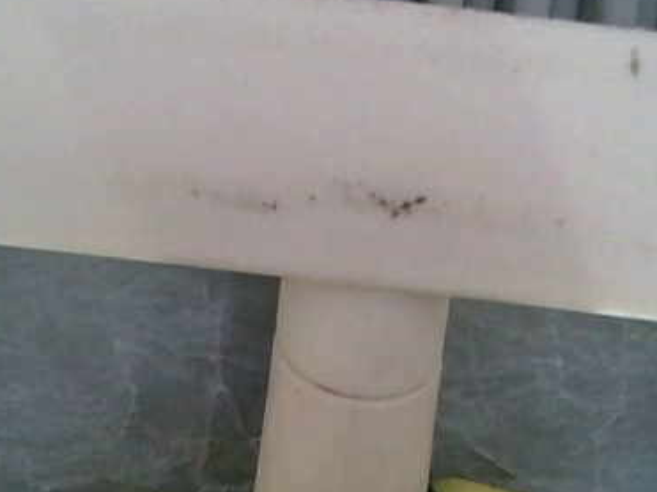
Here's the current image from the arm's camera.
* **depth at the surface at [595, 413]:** 9.6cm
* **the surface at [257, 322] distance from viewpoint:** 9.4cm
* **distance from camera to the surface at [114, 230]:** 6.7cm
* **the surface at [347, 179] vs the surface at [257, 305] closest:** the surface at [347, 179]
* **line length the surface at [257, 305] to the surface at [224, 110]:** 3.5cm
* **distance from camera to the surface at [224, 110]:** 6.6cm
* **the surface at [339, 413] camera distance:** 7.5cm
